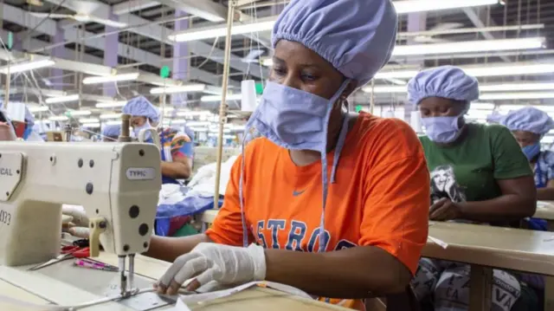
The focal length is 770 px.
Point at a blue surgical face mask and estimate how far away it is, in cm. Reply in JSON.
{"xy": [296, 132], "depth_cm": 186.8}
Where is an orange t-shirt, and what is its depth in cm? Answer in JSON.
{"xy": [353, 197], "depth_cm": 180.1}
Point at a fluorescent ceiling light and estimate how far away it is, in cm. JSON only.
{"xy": [468, 46], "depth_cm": 483.1}
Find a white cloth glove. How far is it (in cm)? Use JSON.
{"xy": [217, 265], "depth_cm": 161.1}
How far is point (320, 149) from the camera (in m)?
1.835
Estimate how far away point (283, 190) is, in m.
1.875
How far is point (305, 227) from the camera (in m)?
1.812
